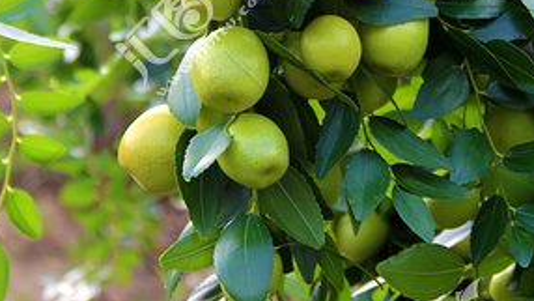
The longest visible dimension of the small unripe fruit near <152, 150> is 0.031 metres.
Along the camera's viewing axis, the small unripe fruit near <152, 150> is 0.385 metres out.
